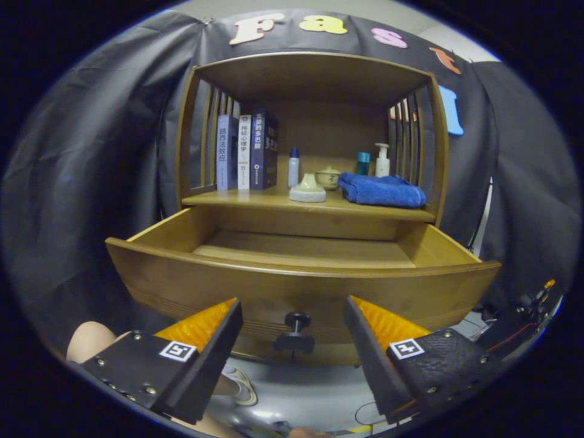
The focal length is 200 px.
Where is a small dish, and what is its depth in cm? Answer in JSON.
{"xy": [307, 190], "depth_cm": 37.6}
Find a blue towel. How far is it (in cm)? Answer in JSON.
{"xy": [382, 190], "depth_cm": 36.5}
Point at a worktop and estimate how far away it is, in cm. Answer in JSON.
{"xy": [266, 199], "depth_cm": 39.8}
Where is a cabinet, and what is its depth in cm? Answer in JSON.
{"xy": [309, 79], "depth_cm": 39.3}
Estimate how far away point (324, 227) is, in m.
0.485
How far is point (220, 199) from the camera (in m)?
0.385
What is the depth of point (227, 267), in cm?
16.3
